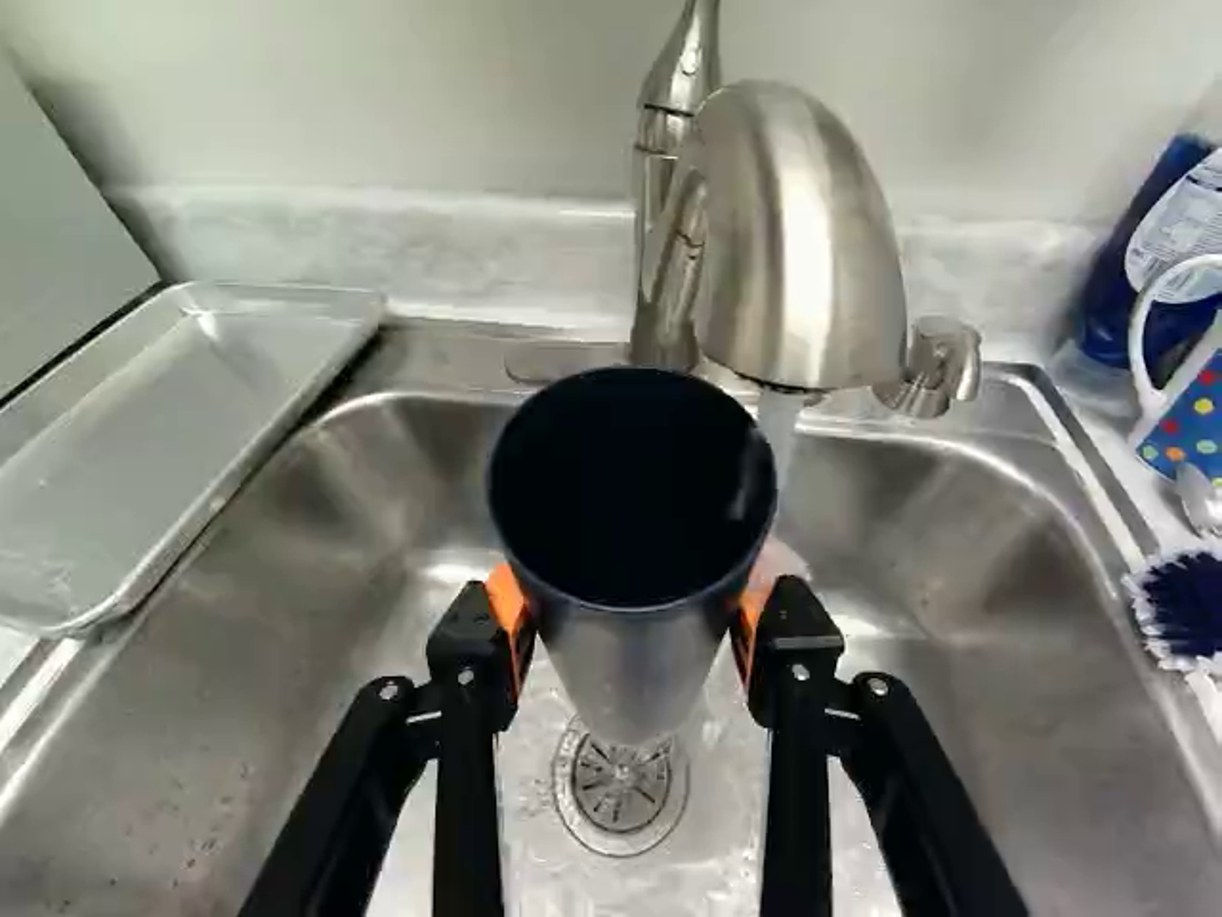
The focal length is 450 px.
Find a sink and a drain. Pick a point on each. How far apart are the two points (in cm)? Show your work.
Sink: pixel (993, 518), depth ~ 29.4 cm
Drain: pixel (621, 784), depth ~ 36.5 cm
Gap in the image plane ~ 33.1 cm
Depth gap = 36.5 - 29.4 = 7.1 cm
Total distance = sqrt(gap in the image plane**2 + depth gap**2) = sqrt(33.1**2 + 7.1**2) = 33.9 cm
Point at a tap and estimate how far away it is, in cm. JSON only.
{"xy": [802, 251], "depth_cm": 10.1}
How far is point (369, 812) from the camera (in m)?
0.100
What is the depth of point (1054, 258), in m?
0.329
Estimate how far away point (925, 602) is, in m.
0.368
